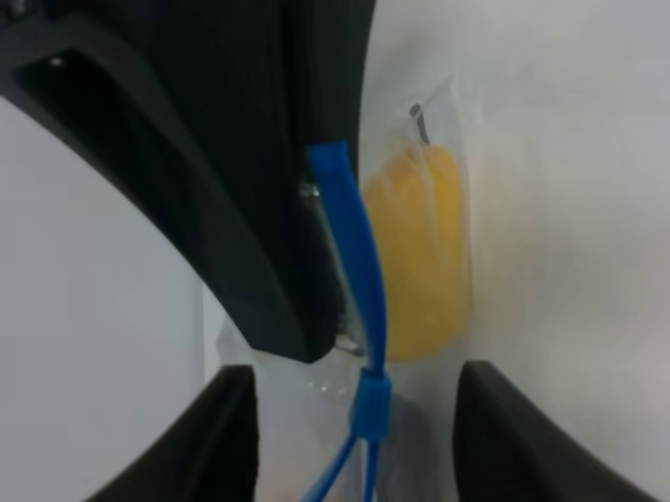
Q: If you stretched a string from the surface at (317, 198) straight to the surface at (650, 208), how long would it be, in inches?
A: Approximately 5.7 inches.
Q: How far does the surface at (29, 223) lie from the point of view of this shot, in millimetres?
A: Estimated at 397 millimetres.
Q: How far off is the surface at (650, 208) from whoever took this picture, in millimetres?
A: The camera is 197 millimetres from the surface at (650, 208).
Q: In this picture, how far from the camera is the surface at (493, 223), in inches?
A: 9.2 inches.
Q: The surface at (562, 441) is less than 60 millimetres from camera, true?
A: no
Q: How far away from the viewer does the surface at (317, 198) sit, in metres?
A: It's 0.091 metres away.
